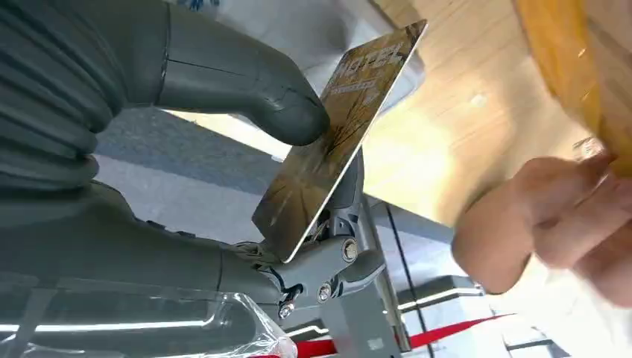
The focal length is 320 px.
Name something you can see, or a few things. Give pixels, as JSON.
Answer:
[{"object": "brown-gold hotel card", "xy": [329, 141]}]

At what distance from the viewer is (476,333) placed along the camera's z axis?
4.395 meters

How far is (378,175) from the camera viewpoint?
1.062 ft

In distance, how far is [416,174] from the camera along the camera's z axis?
13.38 inches
